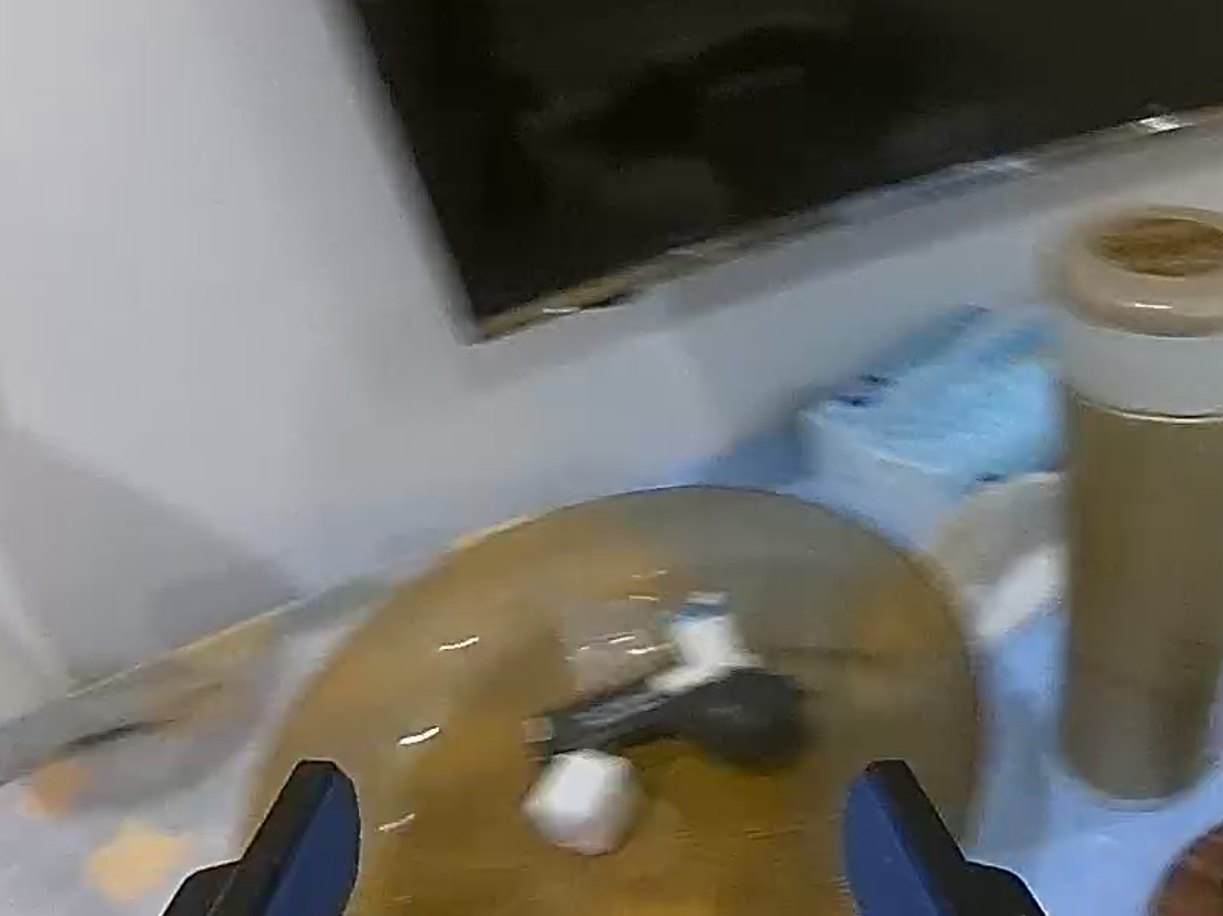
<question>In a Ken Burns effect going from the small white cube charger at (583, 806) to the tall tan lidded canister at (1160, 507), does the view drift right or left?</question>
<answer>right</answer>
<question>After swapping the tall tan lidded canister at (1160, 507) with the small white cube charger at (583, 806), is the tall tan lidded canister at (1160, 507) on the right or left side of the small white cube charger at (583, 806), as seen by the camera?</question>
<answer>left</answer>
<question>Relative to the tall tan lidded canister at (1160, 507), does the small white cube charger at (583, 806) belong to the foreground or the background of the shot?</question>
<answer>the background</answer>
